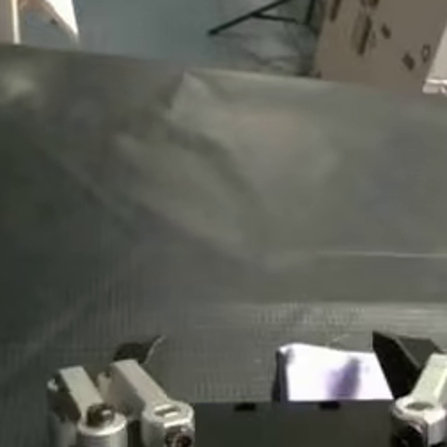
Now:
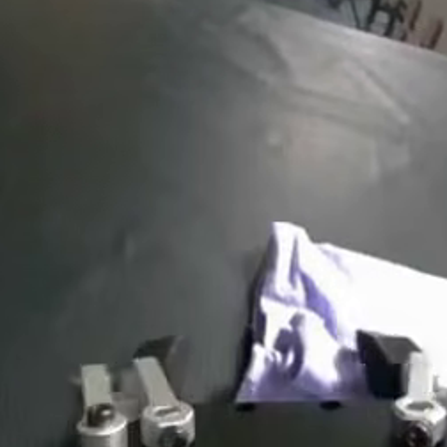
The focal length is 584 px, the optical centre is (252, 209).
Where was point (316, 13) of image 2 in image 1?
out of view
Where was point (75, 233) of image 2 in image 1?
out of view
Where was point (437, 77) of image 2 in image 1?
out of view
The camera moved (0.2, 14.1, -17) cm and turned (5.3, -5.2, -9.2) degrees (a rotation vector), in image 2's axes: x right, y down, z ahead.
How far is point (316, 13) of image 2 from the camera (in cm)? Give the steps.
Same point in image 1: out of view, so can't triangulate
Depth: about 313.6 cm
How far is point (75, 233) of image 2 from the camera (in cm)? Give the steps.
Same point in image 1: out of view, so can't triangulate
Depth: about 26.8 cm
